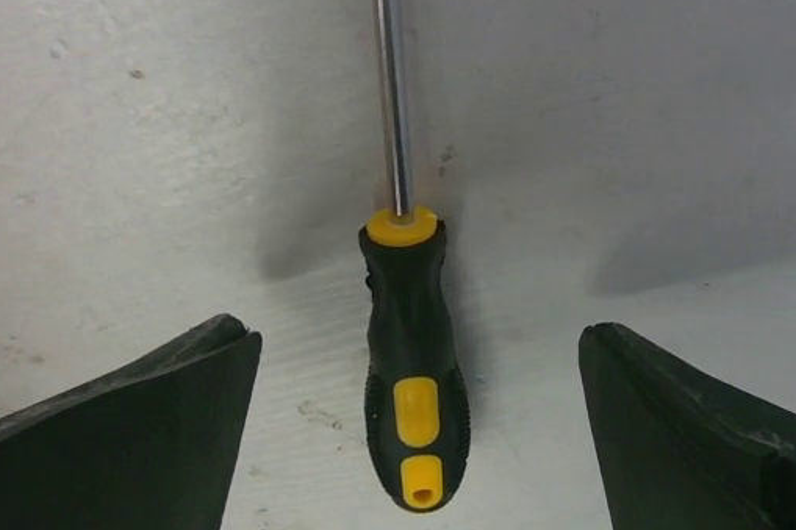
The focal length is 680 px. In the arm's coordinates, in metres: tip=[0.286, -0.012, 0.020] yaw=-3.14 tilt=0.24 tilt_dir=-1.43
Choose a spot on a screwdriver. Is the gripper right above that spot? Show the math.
Screwdriver: pixel (416, 404)
Where the gripper would land: (414, 326)
Error right in the image ≈ 0.001 m
Error up in the image ≈ -0.018 m
Image right, in the arm's axes = (cos(yaw), sin(yaw)) = (cos(-3.14), sin(-3.14)) = (-1.000, -0.002)
Image up, in the arm's axes = (-sin(yaw), cos(yaw)) = (0.002, -1.000)
Move = error right × image right + error up × image up = 0.001 × (-1.000, -0.002) + (-0.018) × (0.002, -1.000) = (-0.001, 0.018) m
Target = tip + move = (0.286, -0.012) + (-0.001, 0.018) = (0.285, 0.006) m
Length of the move = √((-0.001)² + 0.018²) = 0.018 m
Lined up (within 0.02 m)? 0.018 < 0.02, so yes
